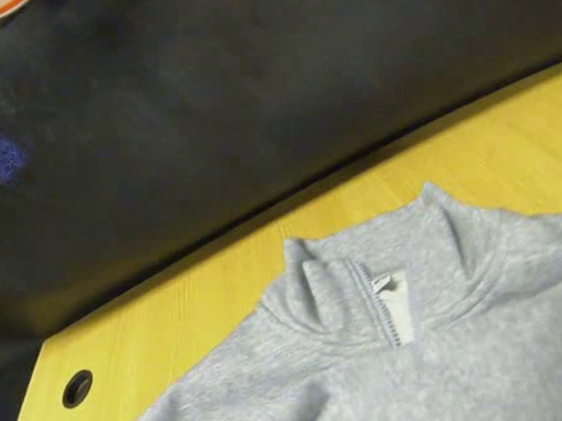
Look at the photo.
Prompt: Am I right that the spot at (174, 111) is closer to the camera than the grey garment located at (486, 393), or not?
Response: No

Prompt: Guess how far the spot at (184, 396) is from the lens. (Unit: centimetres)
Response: 26.1 cm

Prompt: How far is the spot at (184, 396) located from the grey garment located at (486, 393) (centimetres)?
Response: 20.6 cm

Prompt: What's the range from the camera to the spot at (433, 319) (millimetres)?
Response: 231 mm

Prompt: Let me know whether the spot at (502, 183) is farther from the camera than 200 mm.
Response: Yes

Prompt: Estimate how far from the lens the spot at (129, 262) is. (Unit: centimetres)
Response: 43.4 cm

